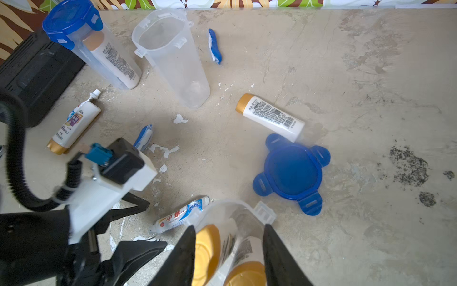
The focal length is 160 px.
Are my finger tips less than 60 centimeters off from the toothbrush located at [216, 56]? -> Yes.
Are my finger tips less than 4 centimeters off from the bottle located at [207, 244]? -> Yes.
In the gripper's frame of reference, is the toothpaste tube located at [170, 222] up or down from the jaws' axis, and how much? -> Down 12.4 centimeters.
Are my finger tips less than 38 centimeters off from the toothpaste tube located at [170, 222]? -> Yes.
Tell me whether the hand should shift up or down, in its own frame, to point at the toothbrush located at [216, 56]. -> Up.
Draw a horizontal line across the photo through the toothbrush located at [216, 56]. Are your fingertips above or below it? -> Below.
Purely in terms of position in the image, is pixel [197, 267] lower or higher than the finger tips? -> Lower.
